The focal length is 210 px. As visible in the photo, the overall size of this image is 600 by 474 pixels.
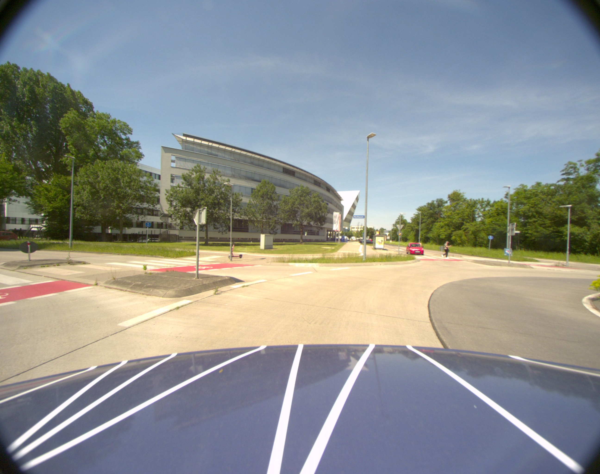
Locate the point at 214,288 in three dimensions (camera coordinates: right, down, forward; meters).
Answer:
(-2.63, 1.50, 6.37)

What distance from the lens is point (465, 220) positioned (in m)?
55.7

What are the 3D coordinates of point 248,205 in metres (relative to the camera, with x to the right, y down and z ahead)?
(-8.87, -5.58, 35.17)

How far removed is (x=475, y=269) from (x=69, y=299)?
1985 cm

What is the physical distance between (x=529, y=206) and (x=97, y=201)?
212ft

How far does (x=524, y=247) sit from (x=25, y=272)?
56.6 m

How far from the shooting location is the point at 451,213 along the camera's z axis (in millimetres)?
60030

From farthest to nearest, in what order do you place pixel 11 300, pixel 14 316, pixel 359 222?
pixel 359 222
pixel 11 300
pixel 14 316

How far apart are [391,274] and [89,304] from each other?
11652 millimetres

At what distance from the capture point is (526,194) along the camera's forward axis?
3708 cm

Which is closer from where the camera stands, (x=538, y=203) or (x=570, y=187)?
(x=570, y=187)

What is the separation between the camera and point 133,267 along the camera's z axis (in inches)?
434

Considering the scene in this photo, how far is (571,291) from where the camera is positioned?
24.6ft

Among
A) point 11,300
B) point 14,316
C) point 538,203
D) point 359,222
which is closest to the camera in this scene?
point 14,316

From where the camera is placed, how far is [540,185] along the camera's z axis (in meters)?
37.7

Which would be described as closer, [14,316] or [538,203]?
[14,316]

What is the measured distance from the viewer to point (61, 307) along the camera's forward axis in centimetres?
506

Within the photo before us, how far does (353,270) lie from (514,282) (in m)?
6.94

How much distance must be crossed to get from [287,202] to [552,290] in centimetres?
3597

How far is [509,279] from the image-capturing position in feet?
33.5

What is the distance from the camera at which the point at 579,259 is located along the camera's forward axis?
22785mm

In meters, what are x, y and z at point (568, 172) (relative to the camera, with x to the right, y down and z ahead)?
(46.79, -11.69, 36.89)

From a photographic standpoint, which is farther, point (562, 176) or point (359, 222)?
point (562, 176)
